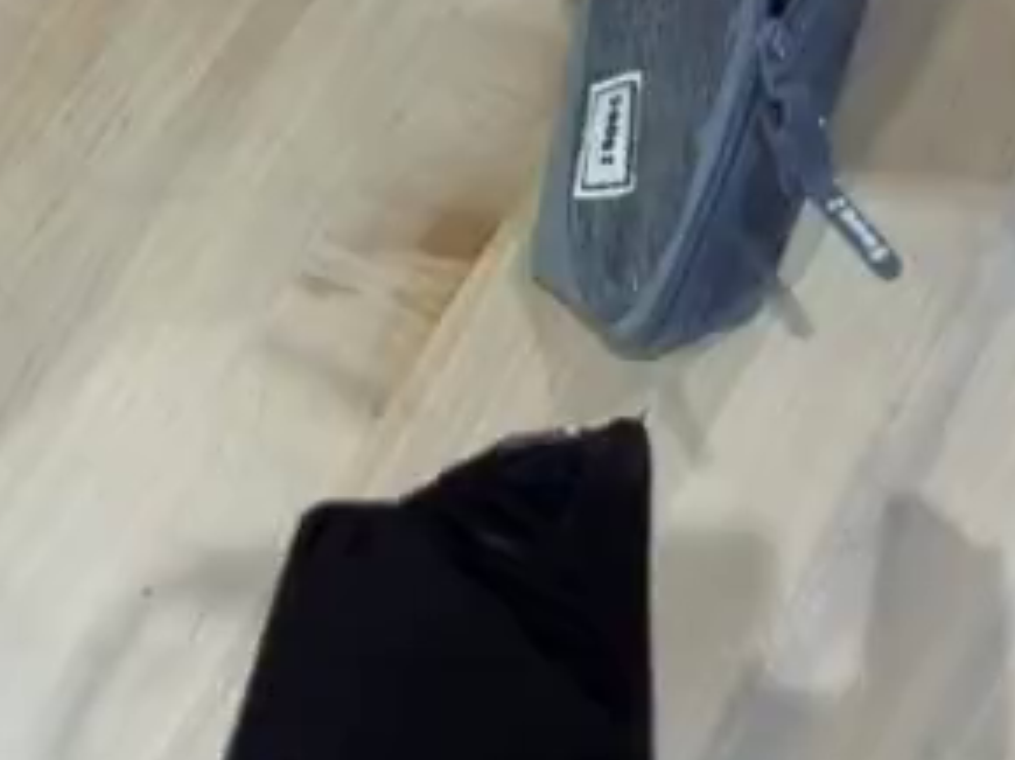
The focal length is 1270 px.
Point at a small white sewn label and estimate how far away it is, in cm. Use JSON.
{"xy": [614, 96], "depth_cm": 37.1}
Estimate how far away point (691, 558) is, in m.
0.396
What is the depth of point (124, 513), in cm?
37.9
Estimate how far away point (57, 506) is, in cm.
37.7
